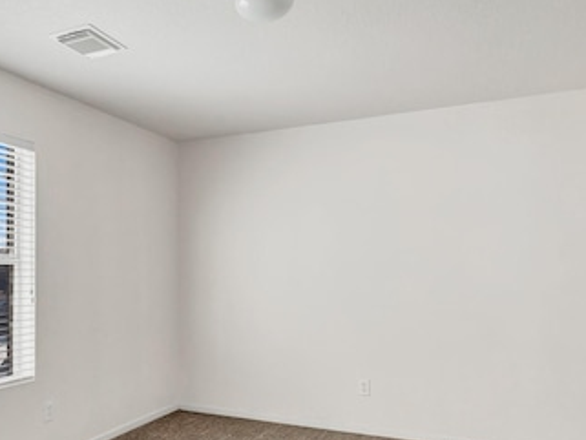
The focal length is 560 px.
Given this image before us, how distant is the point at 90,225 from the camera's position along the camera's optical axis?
3.94m

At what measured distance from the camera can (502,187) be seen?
4.37 meters

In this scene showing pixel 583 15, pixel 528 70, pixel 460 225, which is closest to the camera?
pixel 583 15

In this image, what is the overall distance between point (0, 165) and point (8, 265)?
24.5 inches

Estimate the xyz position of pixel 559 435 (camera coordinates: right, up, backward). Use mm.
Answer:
(1778, -1483, -4112)

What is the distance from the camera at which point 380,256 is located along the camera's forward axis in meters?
4.59

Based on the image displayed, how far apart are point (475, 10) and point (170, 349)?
141 inches

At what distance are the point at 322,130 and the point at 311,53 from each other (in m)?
1.59

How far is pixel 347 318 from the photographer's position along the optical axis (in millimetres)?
4624

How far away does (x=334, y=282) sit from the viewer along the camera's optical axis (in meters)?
4.69

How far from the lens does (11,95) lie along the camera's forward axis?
128 inches

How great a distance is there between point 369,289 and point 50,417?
259 centimetres

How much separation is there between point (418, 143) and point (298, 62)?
1541 millimetres

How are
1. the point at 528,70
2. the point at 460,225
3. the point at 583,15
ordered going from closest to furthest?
the point at 583,15, the point at 528,70, the point at 460,225

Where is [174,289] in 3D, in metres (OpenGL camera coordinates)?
(-1.11, -0.65, -5.07)

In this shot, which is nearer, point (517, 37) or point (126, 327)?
point (517, 37)

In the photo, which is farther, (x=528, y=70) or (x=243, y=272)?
(x=243, y=272)

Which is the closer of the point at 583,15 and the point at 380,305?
the point at 583,15

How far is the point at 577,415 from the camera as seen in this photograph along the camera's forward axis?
13.4ft

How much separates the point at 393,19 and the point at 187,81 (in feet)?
4.40

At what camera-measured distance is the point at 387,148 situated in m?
4.64

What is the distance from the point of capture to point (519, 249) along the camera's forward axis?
4300 millimetres

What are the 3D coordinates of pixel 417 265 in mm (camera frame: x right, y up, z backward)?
(915, -361, -4499)
